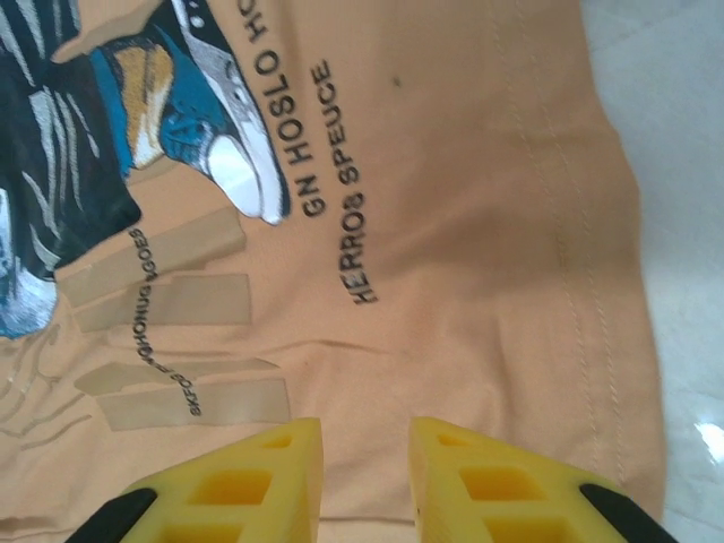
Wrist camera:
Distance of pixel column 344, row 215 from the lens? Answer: around 13.8 centimeters
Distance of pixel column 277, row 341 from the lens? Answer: around 15.6 centimeters
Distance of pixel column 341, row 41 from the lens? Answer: around 12.7 centimeters
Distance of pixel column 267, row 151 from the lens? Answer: around 14.1 centimeters
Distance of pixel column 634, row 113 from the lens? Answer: around 11.0 centimeters
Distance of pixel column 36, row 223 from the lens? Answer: around 18.5 centimeters
